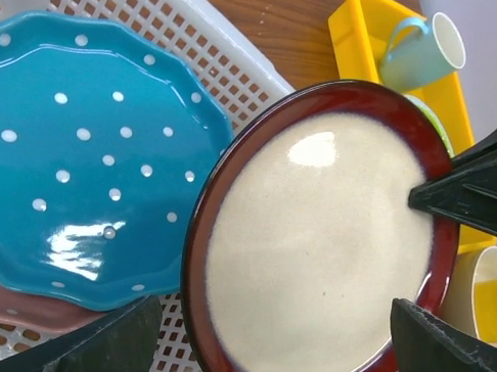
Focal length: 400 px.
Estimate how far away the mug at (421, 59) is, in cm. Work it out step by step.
True size ≈ 9.7 cm
Endpoints: (407, 18), (430, 83)
Size in pixels = sqrt((430 - 407)^2 + (83 - 18)^2) = 69 px
Distance = focal length * true size / size in pixels = 400 * 9.7 / 69 = 56.2 cm
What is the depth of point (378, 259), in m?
0.268
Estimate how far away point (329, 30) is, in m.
0.551
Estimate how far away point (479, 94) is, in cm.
77.7
